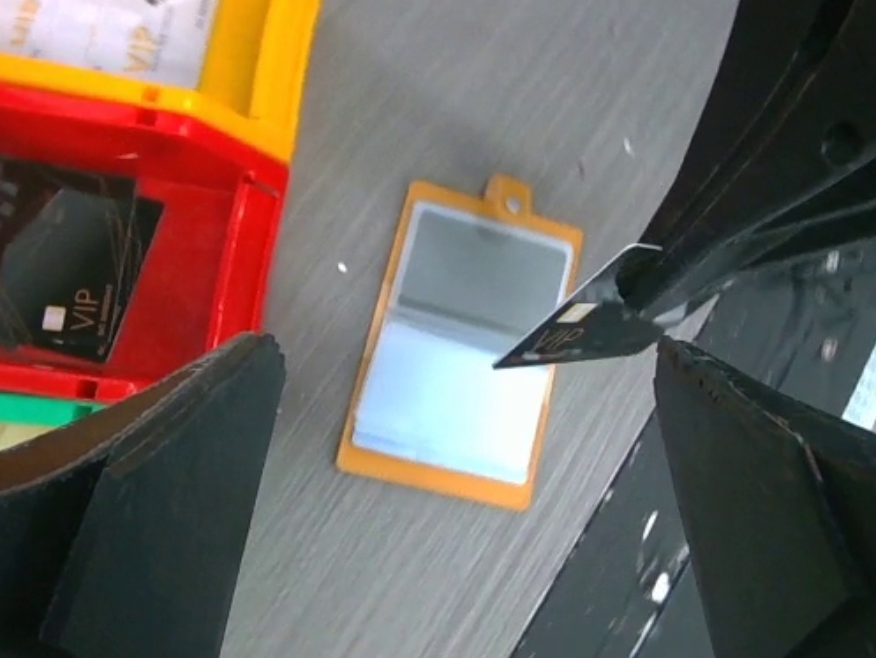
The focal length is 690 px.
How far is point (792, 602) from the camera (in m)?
0.084
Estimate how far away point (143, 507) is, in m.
0.086
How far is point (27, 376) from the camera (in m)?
0.258
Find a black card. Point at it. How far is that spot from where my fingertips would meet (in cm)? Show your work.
Where the fingertips would meet: at (465, 346), depth ≈ 14.9 cm
Black card: at (30, 253), depth ≈ 33.3 cm
Forward = object depth - fingertip depth = 33.3 - 14.9 = 18.4 cm
Right of the fingertips ≈ -21.5 cm
Down from the fingertips ≈ -2.2 cm
Straight-line distance = √(forward² + right² + down²) = √(18.4² + (-21.5)² + (-2.2)²) = 28.4 cm
